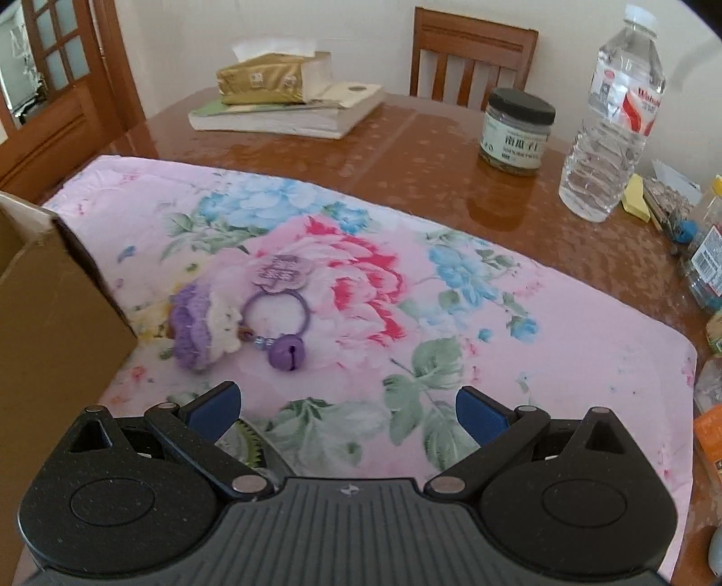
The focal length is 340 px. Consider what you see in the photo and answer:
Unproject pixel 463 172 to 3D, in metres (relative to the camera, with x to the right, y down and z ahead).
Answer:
(0.111, -0.134, 0.296)

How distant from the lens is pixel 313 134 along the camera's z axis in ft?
1.12

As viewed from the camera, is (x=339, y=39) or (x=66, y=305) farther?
(x=339, y=39)

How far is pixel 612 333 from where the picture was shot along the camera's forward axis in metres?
0.18

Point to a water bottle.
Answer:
(614, 122)

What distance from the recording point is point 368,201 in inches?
10.47

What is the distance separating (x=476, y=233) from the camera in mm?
242

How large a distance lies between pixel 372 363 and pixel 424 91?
1.08 m

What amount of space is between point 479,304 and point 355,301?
78mm

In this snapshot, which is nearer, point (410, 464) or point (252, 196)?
point (410, 464)

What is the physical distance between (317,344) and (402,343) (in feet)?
0.15

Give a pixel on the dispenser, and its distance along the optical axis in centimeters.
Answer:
[250, 446], 14.8 centimeters

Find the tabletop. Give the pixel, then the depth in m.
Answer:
[406, 144], 0.330 m

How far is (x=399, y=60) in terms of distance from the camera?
906 millimetres

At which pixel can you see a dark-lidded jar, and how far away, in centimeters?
(517, 131), 25.7 centimeters

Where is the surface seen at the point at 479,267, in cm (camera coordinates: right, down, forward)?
(8.9, -2.9, 21.7)

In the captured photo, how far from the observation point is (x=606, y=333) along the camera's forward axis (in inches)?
7.09

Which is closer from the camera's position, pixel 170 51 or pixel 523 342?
pixel 523 342

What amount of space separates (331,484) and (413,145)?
1.150 feet

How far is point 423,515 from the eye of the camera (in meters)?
0.05

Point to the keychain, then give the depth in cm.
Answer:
(202,329), 15.8 cm

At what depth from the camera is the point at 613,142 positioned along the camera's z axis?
189mm
